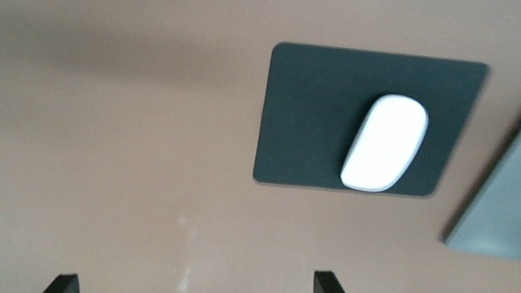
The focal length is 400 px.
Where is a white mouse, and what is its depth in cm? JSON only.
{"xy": [391, 131], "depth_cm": 38.0}
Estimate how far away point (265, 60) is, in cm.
37.1
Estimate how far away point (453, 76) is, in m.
0.373
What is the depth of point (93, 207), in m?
0.469
